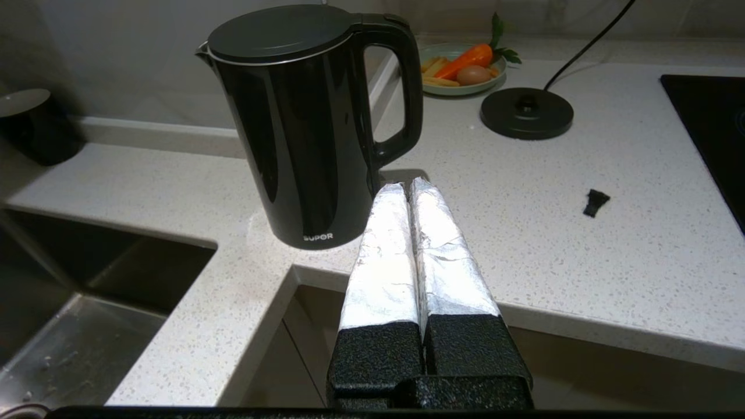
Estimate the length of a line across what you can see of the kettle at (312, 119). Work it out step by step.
True size ≈ 18.6 cm
Opposite edges: (245, 149), (420, 74)
Size in the image = √((420 − 245)² + (149 − 74)²) = 190 px
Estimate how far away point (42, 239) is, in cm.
60.2
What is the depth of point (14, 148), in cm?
62.2
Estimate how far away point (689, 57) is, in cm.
68.6
